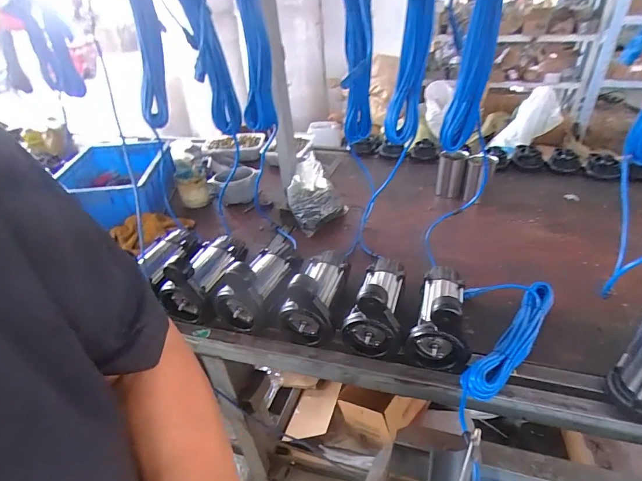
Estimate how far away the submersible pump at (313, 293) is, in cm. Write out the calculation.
Edge pixels: (328, 251), (304, 345)
Physical size: about 21.4 cm
Size in pixels = sqrt((328 - 304)^2 + (345 - 251)^2) = 97 px
Focal length: about 370 px
Distance from the camera = focal length * physical size / size in pixels = 370 * 21.4 / 97 = 81.6 cm
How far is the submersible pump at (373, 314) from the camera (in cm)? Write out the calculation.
Edge pixels: (379, 257), (373, 357)
Physical size: about 21.5 cm
Size in pixels = sqrt((379 - 373)^2 + (357 - 257)^2) = 100 px
Distance from the camera = focal length * physical size / size in pixels = 370 * 21.5 / 100 = 79.5 cm
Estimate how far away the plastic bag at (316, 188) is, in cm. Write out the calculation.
Edge pixels: (300, 159), (336, 218)
Physical size: about 20.7 cm
Size in pixels = sqrt((336 - 300)^2 + (218 - 159)^2) = 69 px
Distance from the camera = focal length * physical size / size in pixels = 370 * 20.7 / 69 = 111.0 cm
